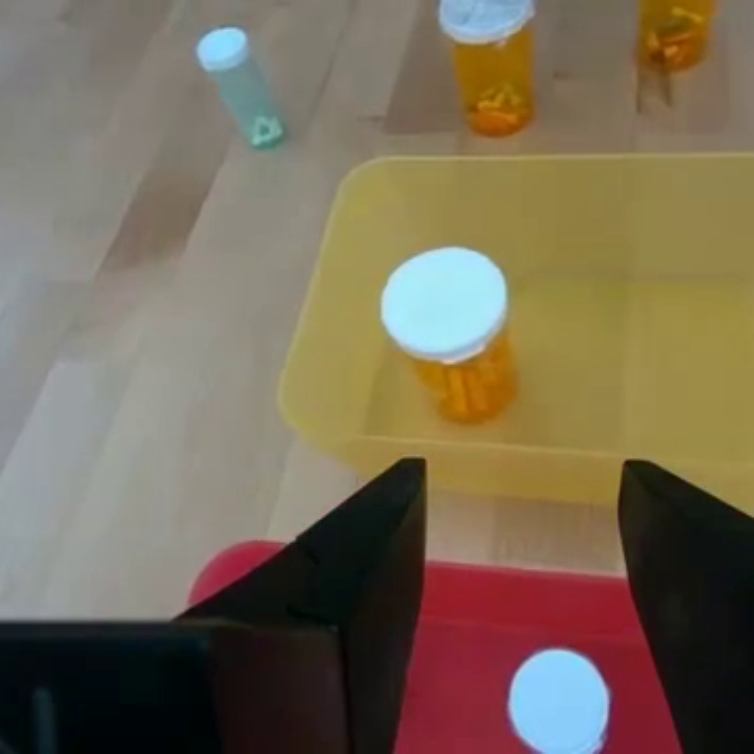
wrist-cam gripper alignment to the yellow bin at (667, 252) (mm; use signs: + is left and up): [-79, +9]
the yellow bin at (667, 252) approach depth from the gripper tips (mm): 202
